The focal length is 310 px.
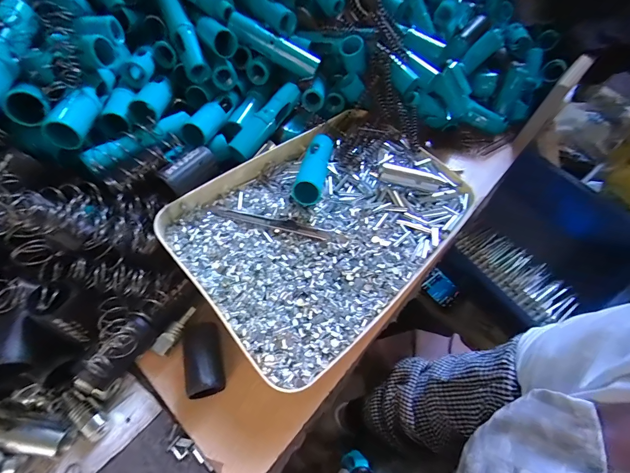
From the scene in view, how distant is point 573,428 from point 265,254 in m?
0.264

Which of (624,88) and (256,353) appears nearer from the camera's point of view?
(256,353)

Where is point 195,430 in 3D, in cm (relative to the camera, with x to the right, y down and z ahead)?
(-10.7, 17.3, 27.3)

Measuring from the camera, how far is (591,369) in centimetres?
20.4

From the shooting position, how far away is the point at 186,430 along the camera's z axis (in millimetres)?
272

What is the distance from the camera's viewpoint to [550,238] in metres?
0.678

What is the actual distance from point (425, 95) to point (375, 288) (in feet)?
0.972

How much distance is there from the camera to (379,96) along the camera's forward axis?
408 millimetres

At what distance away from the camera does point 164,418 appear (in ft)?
0.916

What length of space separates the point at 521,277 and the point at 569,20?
0.477m

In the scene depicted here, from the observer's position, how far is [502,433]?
0.241m

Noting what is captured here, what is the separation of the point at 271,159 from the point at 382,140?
149mm

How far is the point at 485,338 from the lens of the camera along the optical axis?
2.082 ft

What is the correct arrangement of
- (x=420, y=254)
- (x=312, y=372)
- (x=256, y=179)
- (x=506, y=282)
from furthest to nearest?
(x=506, y=282)
(x=256, y=179)
(x=420, y=254)
(x=312, y=372)

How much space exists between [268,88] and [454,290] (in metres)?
0.572

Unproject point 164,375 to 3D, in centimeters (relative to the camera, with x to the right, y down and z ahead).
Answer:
(-14.5, 13.4, 29.4)

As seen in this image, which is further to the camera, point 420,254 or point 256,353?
point 420,254

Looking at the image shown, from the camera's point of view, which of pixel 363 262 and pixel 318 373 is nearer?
pixel 318 373

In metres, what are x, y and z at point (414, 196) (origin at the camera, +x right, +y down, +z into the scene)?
(0.123, -0.050, 0.376)

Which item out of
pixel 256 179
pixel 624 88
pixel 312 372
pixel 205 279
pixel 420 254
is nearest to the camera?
pixel 312 372

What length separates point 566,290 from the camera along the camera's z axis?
59.7 cm

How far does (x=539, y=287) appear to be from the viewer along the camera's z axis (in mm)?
611

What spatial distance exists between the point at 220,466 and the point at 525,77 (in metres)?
0.634
